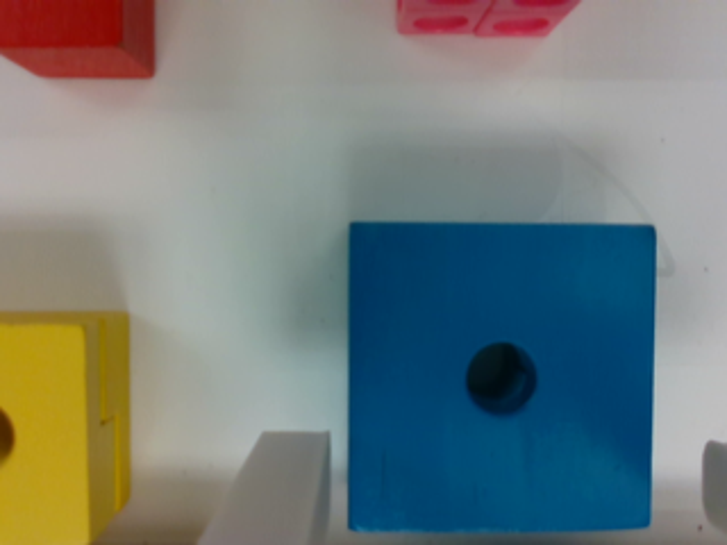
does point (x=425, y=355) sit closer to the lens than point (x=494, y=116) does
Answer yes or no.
yes
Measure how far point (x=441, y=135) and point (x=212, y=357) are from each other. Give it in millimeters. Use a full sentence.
The distance from point (x=441, y=135) to point (x=212, y=357) is 84 mm.
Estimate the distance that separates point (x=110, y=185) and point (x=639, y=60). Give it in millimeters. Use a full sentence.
A string stretched from point (x=110, y=185) to point (x=639, y=60) would measure 142 mm.
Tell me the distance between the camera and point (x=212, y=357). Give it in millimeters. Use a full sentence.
The distance between the camera and point (x=212, y=357) comes out to 184 mm.
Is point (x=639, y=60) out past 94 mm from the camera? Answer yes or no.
yes
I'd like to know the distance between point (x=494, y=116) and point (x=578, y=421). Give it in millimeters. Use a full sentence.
distance from point (x=494, y=116) to point (x=578, y=421) is roughly 80 mm
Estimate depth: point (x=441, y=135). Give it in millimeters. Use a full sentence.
Point (x=441, y=135) lies at roughly 183 mm from the camera.
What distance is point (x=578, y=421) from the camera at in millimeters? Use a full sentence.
In camera coordinates, point (x=578, y=421) has a depth of 158 mm.
